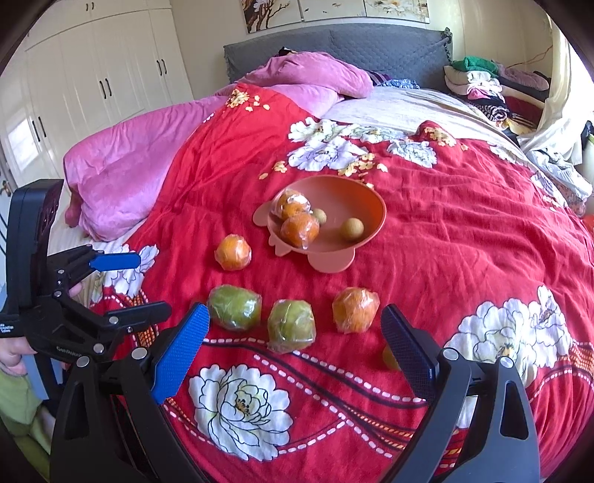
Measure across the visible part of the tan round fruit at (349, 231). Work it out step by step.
Physical size ~ 2.8 cm
Opposite edges: (343, 238), (361, 221)
Size in the image = sqrt((361 - 343)**2 + (238 - 221)**2) = 25 px
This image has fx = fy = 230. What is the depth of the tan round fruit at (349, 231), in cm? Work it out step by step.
Distance from the camera = focal length * physical size / size in the image = 230 * 2.8 / 25 = 25.8 cm
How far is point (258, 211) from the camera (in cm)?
31.0
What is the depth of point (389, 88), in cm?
119.0
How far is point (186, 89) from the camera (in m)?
2.136
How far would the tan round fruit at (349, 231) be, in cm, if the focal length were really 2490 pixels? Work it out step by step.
Distance from the camera = focal length * physical size / size in the image = 2490 * 2.8 / 25 = 278.9 cm
